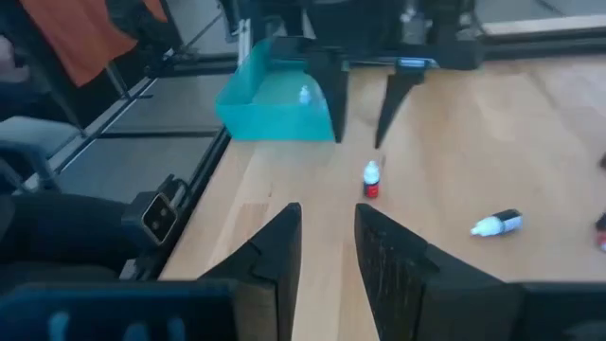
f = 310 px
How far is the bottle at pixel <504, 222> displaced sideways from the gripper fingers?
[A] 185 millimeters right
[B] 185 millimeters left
[A] 185 millimeters right

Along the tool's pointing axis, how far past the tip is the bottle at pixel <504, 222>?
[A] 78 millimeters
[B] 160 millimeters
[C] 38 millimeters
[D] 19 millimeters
[B] 160 millimeters

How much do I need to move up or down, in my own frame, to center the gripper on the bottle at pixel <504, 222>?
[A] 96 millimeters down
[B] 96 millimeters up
[A] 96 millimeters down

